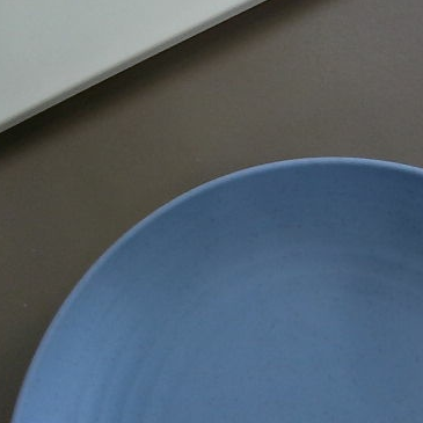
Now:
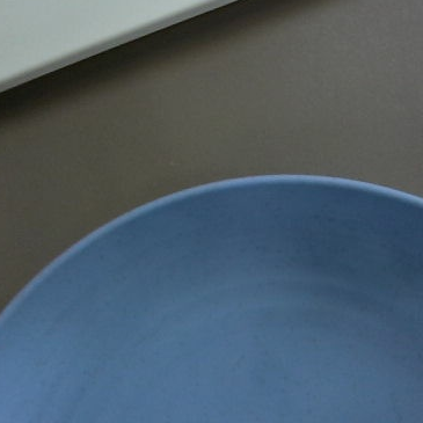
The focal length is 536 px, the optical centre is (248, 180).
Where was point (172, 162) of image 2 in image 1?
[197, 159]
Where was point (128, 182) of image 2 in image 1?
[161, 179]
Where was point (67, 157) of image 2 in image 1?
[106, 162]
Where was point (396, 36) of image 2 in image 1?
[385, 30]
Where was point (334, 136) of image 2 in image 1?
[338, 122]
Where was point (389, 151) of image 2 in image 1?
[388, 131]
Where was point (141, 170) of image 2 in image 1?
[172, 168]
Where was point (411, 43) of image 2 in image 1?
[399, 35]
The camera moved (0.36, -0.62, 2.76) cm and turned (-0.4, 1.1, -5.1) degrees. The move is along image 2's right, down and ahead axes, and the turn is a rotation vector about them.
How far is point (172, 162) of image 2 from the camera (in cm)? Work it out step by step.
Same point in image 1: (197, 159)
Lens distortion: small
Corrected for the turn = (197, 159) rotated by (0.4, -1.1, 5.1) degrees = (189, 150)
Shift in x = 189 - 172 = 17 px
Pixels from centre = 189 - 248 = -59 px
Depth = (focal length × move right - pixels from centre × move ahead) / shift = (536 × 0.36 - (-59) × 2.76) / 17 = (192.96 - (-162.84)) / 17 = 355.8 / 17 = 20.9 cm
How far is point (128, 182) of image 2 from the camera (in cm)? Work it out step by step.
Same point in image 1: (161, 179)
Lens distortion: small
Corrected for the turn = (161, 179) rotated by (0.4, -1.1, 5.1) degrees = (151, 167)
Shift in x = 151 - 128 = 23 px
Pixels from centre = 151 - 248 = -97 px
Depth = (focal length × move right - pixels from centre × move ahead) / shift = (536 × 0.36 - (-97) × 2.76) / 23 = (192.96 - (-267.72)) / 23 = 460.68 / 23 = 20.0 cm
